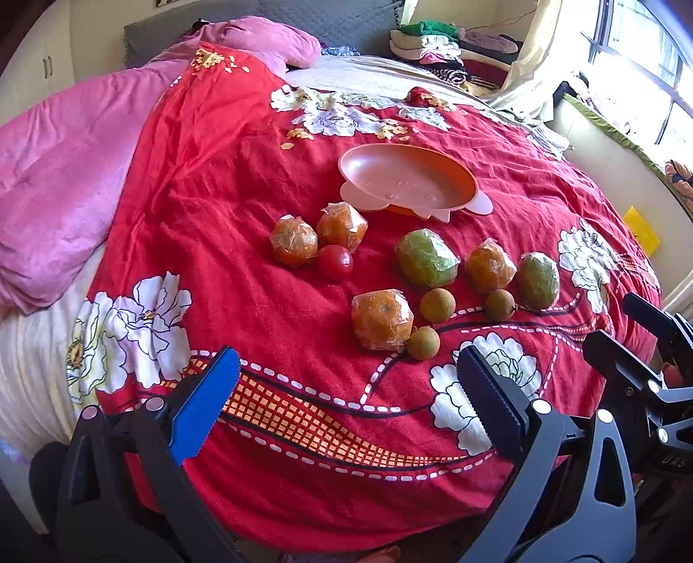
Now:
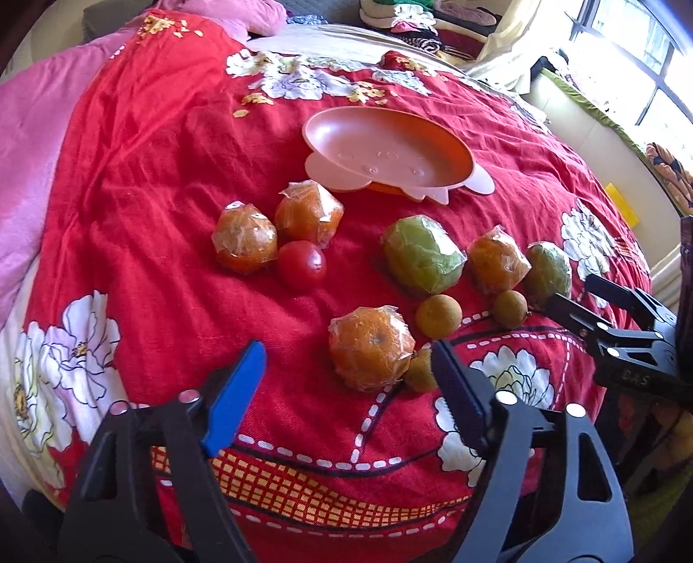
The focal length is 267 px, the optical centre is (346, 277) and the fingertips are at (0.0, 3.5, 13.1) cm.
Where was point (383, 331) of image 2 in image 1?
[390, 304]
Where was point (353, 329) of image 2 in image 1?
[368, 301]
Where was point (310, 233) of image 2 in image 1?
[342, 240]
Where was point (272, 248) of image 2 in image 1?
[314, 248]
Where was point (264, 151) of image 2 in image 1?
[308, 178]
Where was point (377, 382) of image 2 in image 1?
[384, 341]
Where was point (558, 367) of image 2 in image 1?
[545, 356]
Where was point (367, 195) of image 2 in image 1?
[387, 215]
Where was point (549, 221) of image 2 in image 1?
[546, 237]
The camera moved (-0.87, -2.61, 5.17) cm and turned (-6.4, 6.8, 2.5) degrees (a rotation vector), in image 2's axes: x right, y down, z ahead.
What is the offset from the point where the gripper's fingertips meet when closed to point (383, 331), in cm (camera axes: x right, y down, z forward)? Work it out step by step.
Same point in image 1: (390, 304)
Lens distortion: small
Without the rotation = (390, 304) rotated by (6.4, -6.8, -2.5) degrees = (358, 273)
Shift in y = 273 - 331 = -58 px
Pixels from centre = 273 - 277 = -4 px
Depth = (focal length × move down - pixels from centre × move ahead) / shift = (267 × (-2.61) - (-4) × 5.17) / (-58) = (-696.87 - (-20.68)) / (-58) = -676.19 / (-58) = 11.7 cm
Right of the camera = (x - centre x) × depth / focal length = (383 - 346) × 11.7 / 267 = 1.6 cm
Down from the camera = (y - centre y) × depth / focal length = (331 - 277) × 11.7 / 267 = 2.4 cm
From the fingertips = (right, down, depth) - fingertips = (1.6, 2.4, 11.7) - (0.0, 3.5, 13.1) = (1.6, -1.1, -1.4) cm
Between the fingers? maybe
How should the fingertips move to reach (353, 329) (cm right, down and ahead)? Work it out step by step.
Same point in image 1: (368, 301)
Lens distortion: small
Without the rotation = (368, 301) rotated by (6.4, -6.8, -2.5) degrees = (337, 271)
Shift in y = 271 - 329 = -58 px
Pixels from centre = 271 - 277 = -6 px
Depth = (focal length × move down - pixels from centre × move ahead) / shift = (267 × (-2.61) - (-6) × 5.17) / (-58) = (-696.87 - (-31.02)) / (-58) = -665.85 / (-58) = 11.5 cm
Right of the camera = (x - centre x) × depth / focal length = (353 - 346) × 11.5 / 267 = 0.3 cm
Down from the camera = (y - centre y) × depth / focal length = (329 - 277) × 11.5 / 267 = 2.2 cm
From the fingertips = (right, down, depth) - fingertips = (0.3, 2.2, 11.5) - (0.0, 3.5, 13.1) = (0.3, -1.3, -1.6) cm
Between the fingers? maybe
